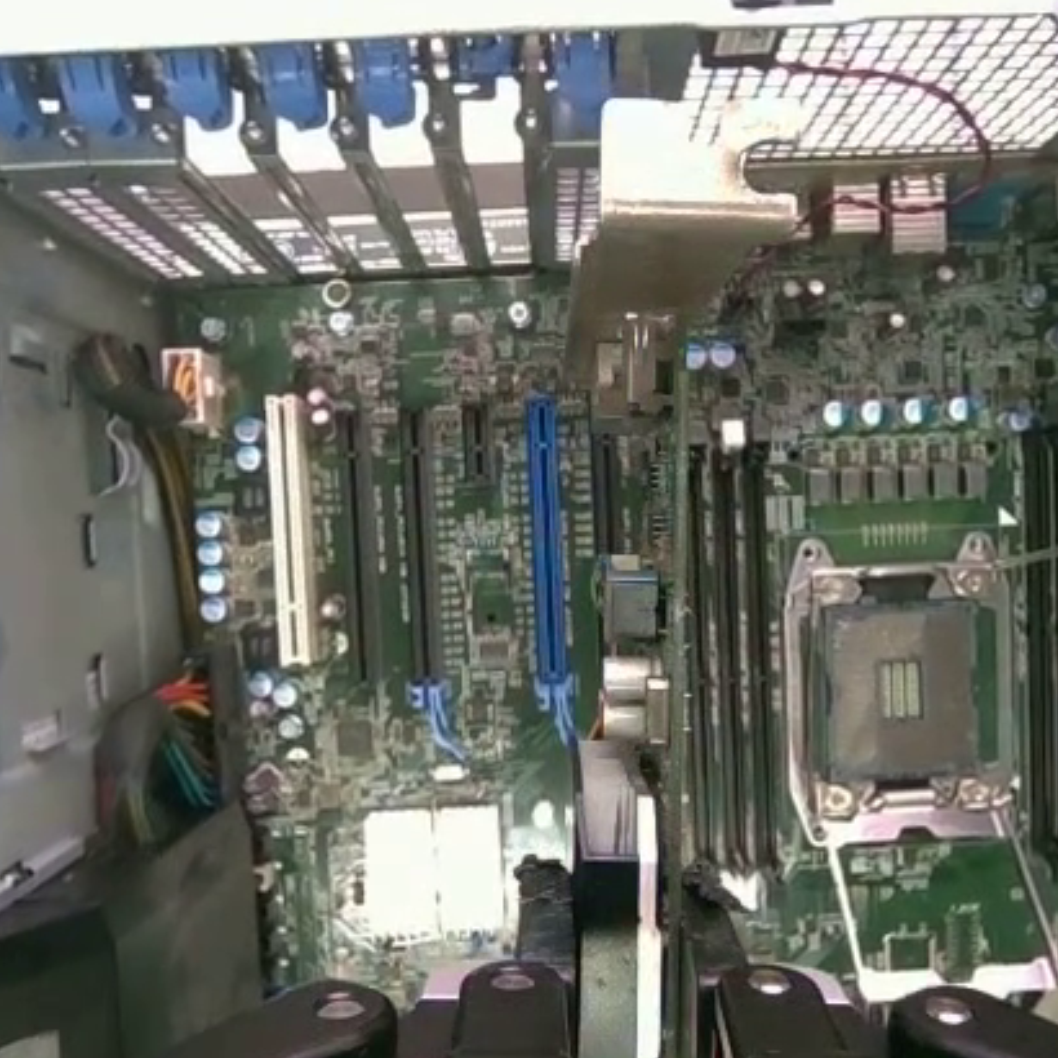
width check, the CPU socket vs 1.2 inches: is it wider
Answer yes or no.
yes
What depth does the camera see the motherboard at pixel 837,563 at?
Looks like 13.3 inches.
